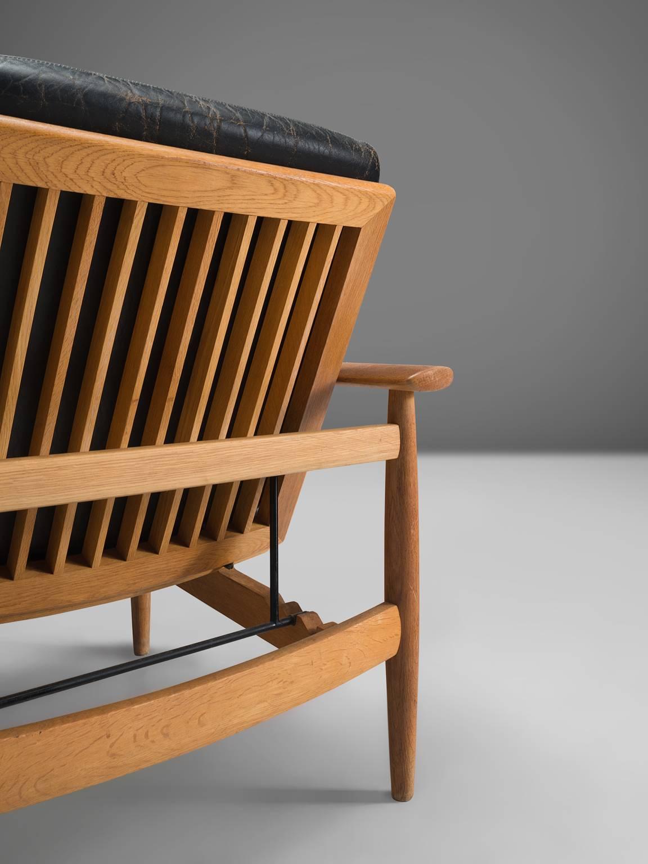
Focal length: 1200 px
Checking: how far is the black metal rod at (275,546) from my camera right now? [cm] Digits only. 153.0
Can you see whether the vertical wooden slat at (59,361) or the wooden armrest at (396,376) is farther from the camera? wooden armrest
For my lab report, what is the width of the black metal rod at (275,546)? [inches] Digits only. 0.3
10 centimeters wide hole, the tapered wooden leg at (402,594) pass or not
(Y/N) Y
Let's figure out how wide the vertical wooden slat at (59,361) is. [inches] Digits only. 0.8
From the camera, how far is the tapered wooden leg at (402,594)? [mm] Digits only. 1596
